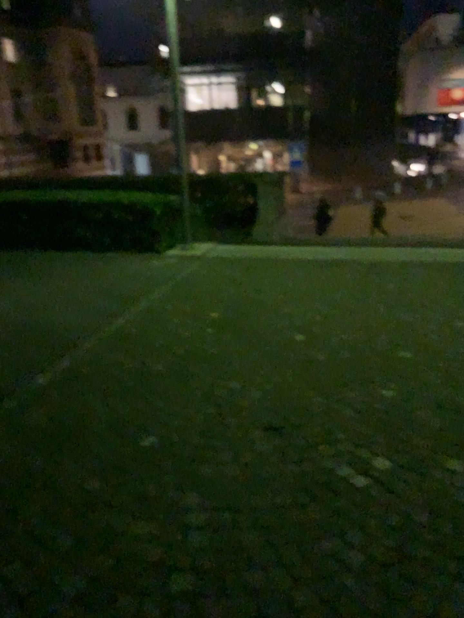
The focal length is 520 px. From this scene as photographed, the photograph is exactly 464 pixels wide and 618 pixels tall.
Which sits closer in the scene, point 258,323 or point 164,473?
point 164,473

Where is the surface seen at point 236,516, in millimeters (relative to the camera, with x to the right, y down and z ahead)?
(23, 846, 2068)

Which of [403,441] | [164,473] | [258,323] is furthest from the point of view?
[258,323]

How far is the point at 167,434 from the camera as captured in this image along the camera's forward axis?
8.68ft

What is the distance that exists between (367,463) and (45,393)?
1.89m

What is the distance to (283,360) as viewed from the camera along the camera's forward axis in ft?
11.5

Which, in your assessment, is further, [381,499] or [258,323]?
[258,323]

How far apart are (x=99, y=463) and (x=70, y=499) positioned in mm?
260

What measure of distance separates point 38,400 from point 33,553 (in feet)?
4.08

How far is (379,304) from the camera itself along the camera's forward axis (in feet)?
15.1

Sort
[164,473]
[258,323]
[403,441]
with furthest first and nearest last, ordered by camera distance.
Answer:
[258,323]
[403,441]
[164,473]

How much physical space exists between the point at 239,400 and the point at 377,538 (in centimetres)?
120

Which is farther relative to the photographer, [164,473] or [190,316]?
[190,316]

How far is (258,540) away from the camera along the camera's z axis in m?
1.93

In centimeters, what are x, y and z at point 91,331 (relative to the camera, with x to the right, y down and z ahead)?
(-109, 22, 410)

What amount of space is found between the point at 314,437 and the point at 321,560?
0.81 m

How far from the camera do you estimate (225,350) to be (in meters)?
3.69

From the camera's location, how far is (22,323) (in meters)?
4.31

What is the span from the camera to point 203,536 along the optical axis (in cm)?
195

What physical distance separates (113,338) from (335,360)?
65.0 inches

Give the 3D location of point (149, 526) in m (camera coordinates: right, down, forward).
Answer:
(-0.31, 0.85, 1.99)

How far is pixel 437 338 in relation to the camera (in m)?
3.77

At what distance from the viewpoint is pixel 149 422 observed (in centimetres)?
277
